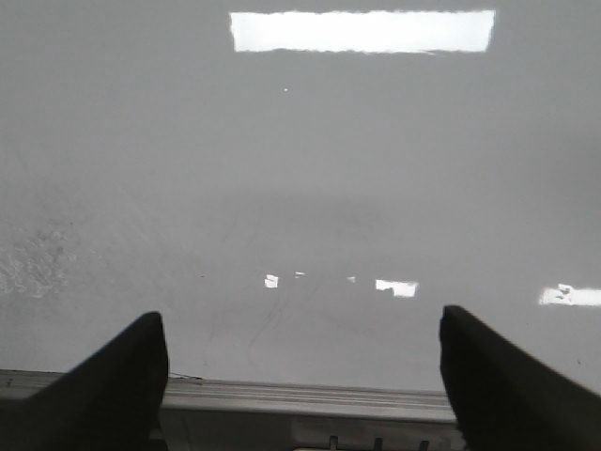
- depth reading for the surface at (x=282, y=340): 315 mm.
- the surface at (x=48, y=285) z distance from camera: 328 mm.
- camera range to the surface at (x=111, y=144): 330 mm.
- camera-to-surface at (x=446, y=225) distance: 312 mm.
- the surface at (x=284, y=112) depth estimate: 324 mm.
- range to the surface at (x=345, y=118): 321 mm.
